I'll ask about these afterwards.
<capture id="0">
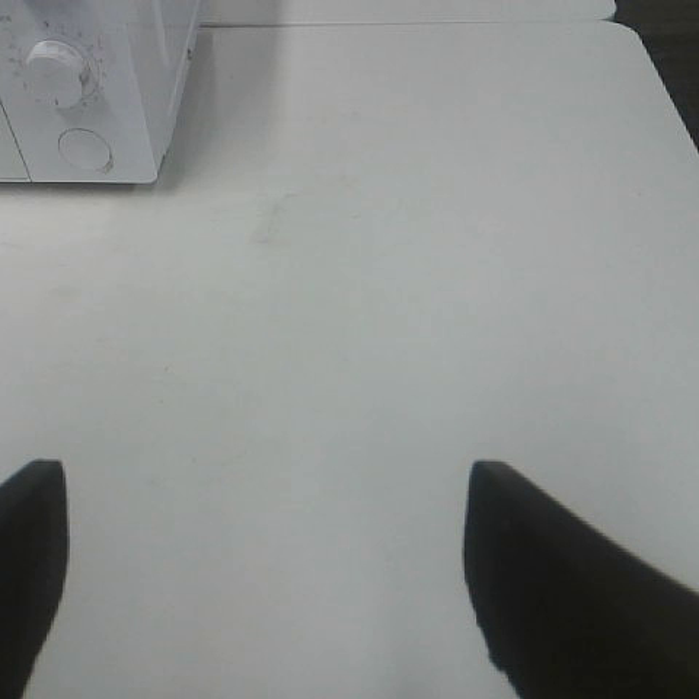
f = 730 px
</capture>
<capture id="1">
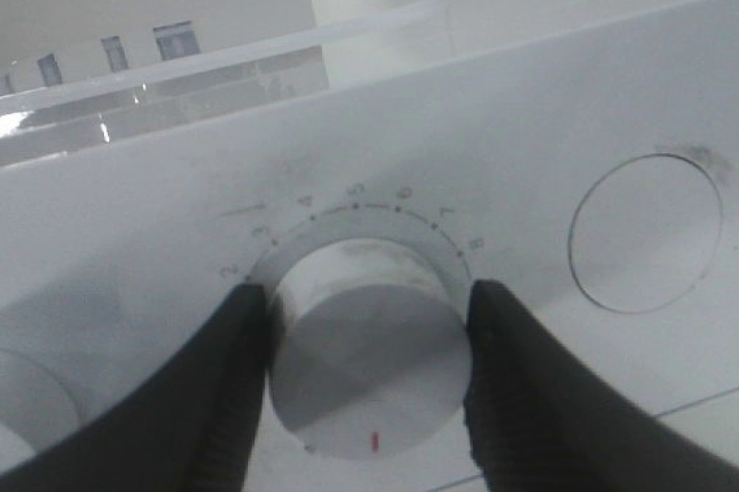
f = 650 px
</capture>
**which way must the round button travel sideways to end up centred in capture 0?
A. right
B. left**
A.

